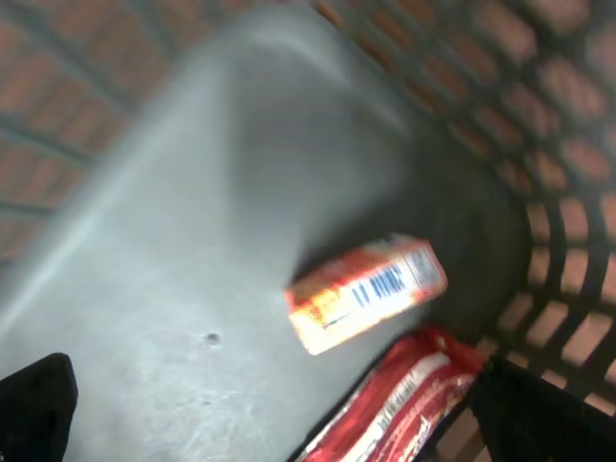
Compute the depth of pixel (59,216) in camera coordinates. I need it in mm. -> Roughly 224 mm.
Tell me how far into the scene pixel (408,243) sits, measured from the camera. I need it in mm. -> Roughly 217 mm.
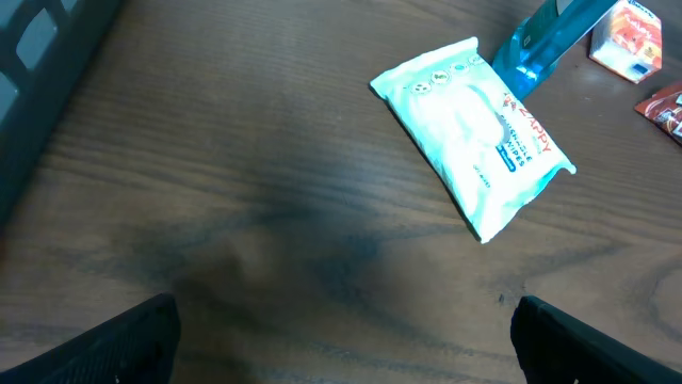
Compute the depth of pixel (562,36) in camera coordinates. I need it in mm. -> Roughly 222 mm.
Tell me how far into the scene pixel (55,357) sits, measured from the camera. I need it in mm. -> Roughly 61 mm.
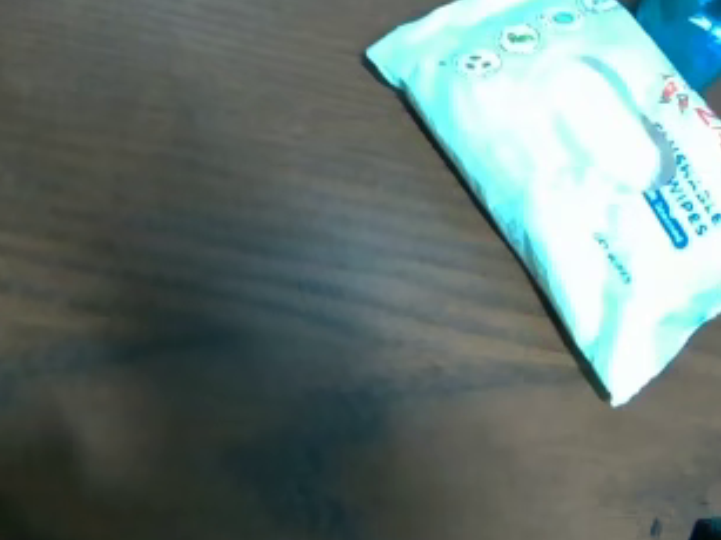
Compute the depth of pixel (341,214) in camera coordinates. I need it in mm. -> Roughly 222 mm.
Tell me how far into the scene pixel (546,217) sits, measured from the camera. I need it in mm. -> Roughly 217 mm.
